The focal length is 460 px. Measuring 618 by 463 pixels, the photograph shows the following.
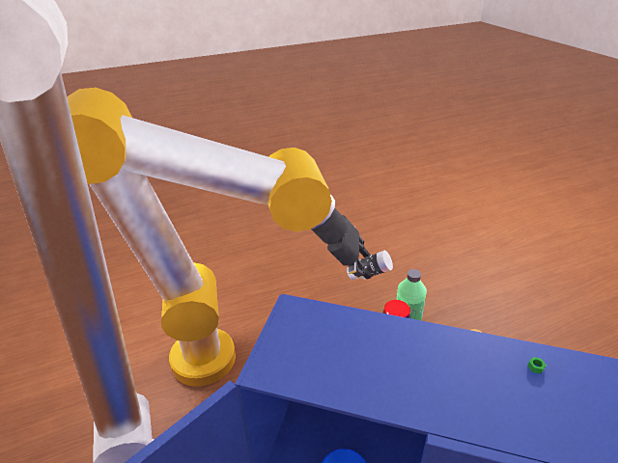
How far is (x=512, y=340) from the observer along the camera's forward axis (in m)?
0.694

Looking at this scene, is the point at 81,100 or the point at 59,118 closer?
the point at 59,118

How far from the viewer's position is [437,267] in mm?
1294

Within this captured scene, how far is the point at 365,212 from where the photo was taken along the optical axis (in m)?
1.530

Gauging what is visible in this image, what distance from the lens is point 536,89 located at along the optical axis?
248.4cm

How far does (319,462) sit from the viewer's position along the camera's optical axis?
2.765 feet

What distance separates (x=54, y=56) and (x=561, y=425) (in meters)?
0.688

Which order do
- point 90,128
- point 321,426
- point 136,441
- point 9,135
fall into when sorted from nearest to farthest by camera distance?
point 9,135, point 90,128, point 136,441, point 321,426

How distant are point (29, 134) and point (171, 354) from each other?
27.17 inches

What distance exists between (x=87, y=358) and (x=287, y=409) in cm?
45.6

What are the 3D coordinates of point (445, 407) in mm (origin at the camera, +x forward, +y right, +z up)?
(604, 178, -230)

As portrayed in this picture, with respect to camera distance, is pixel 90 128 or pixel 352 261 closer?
pixel 90 128

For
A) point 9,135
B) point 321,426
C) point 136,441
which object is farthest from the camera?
point 321,426

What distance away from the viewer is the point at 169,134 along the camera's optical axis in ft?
2.371

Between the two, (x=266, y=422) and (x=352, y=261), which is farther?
(x=352, y=261)

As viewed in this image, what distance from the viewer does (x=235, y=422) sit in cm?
67.2

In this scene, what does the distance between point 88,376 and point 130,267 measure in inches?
29.03

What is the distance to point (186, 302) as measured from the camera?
2.827ft

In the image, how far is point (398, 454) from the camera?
852mm

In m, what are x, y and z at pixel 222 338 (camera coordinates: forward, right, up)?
(1.053, -0.197, -0.243)

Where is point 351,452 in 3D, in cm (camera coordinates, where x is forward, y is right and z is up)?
(82.0, 7.6, -39.3)

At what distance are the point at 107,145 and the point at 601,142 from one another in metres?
1.989

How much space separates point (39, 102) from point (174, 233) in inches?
16.79
